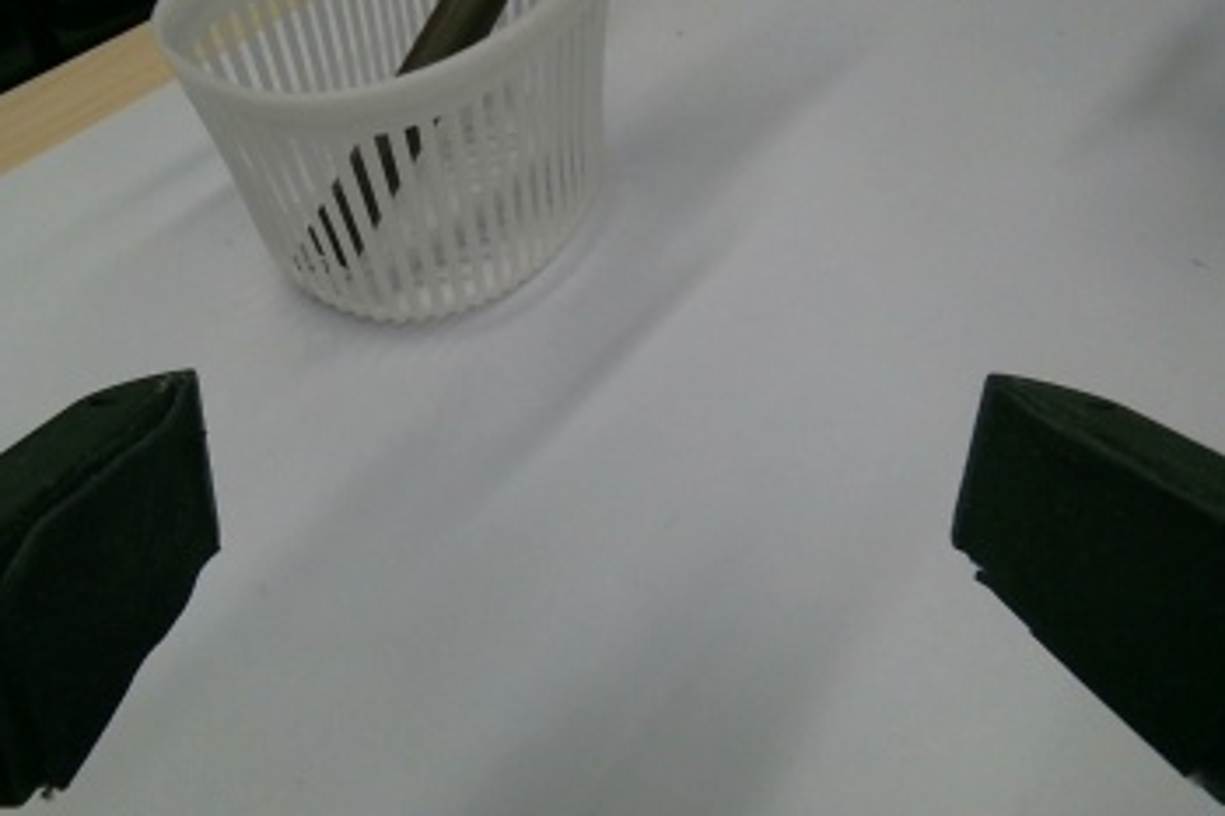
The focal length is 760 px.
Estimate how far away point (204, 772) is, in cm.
17.7
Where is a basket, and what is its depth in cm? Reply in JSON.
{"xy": [404, 169], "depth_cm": 20.0}
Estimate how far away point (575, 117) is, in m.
0.235
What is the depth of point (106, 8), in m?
0.923
